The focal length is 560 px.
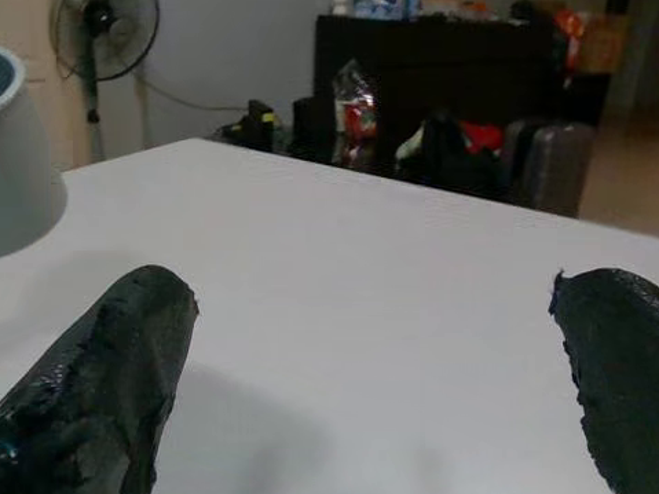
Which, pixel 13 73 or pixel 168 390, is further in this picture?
pixel 13 73

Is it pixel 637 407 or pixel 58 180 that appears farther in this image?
pixel 58 180

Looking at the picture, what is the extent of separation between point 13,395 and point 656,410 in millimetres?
79

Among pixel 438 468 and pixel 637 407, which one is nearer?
pixel 637 407

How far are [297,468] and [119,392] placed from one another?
221 millimetres

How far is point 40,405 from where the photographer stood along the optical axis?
6.2cm

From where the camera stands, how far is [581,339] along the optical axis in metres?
0.09

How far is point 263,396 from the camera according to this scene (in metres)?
0.32

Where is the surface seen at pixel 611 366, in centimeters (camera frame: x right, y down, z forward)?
(4.2, 1.8, 8.3)

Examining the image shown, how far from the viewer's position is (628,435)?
79mm

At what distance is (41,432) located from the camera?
61 mm

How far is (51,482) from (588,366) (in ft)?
0.26

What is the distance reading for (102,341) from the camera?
0.07 meters

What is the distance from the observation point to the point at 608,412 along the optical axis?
84mm

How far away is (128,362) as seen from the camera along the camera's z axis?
0.07 metres

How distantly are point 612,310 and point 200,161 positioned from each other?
78.7 centimetres

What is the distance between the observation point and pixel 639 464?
7.6cm

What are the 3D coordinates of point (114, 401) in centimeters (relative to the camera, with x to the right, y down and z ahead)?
(-2.7, 1.9, 7.0)

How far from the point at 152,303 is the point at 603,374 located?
7.0 cm

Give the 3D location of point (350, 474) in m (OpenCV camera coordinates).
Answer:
(0.010, 0.110, 0.271)

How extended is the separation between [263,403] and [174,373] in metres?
0.23
